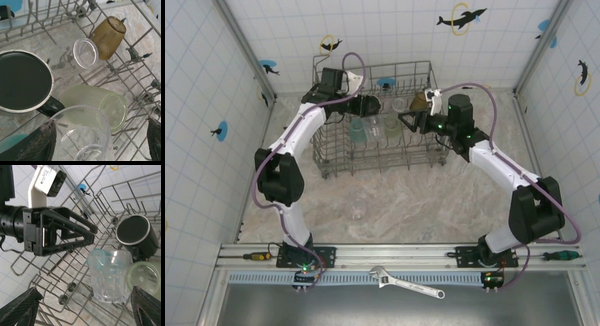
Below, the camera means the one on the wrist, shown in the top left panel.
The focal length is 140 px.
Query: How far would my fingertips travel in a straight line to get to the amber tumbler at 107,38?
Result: About 22.4 cm from the amber tumbler at 107,38.
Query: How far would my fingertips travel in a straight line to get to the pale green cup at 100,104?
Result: About 9.7 cm from the pale green cup at 100,104.
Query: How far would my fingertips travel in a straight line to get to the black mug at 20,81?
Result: About 12.5 cm from the black mug at 20,81.
